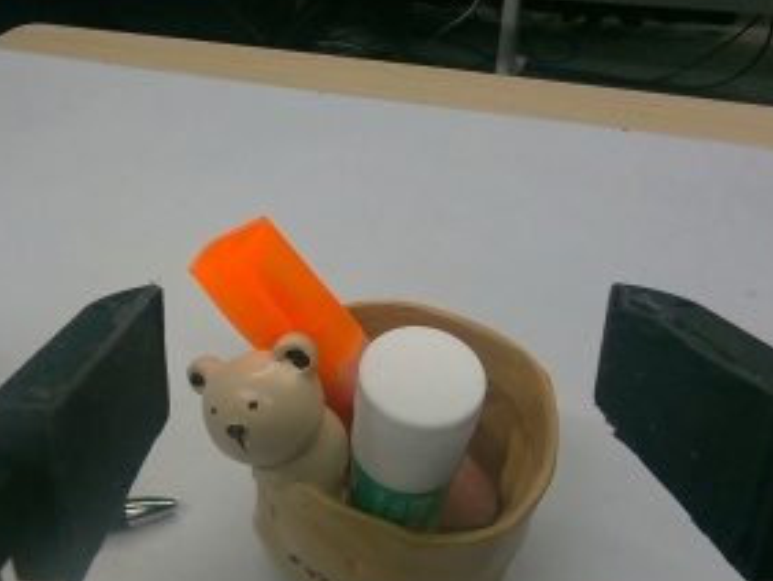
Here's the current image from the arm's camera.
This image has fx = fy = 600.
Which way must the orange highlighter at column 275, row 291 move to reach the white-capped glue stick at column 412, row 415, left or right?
right
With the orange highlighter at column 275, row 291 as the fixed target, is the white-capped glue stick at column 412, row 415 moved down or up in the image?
up
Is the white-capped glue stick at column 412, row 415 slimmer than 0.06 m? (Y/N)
Y
